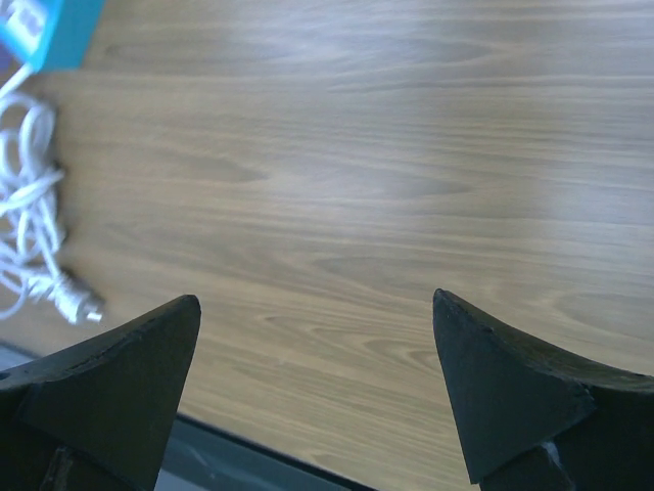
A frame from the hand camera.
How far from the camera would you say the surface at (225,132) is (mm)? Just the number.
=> 278
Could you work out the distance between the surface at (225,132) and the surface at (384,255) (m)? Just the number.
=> 0.138
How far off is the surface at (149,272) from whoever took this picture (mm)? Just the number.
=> 385
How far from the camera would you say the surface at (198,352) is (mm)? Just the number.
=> 412
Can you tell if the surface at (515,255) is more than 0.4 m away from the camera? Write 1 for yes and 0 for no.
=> 0
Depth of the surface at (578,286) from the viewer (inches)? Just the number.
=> 9.1
